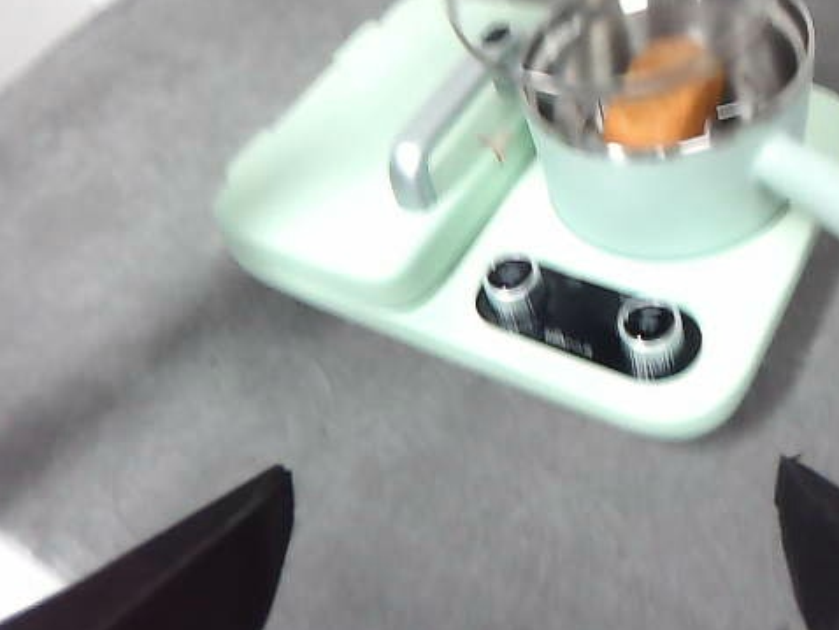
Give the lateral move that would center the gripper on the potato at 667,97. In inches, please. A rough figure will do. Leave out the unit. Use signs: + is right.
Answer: 3
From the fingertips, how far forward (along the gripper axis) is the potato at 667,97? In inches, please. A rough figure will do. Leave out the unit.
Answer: 13
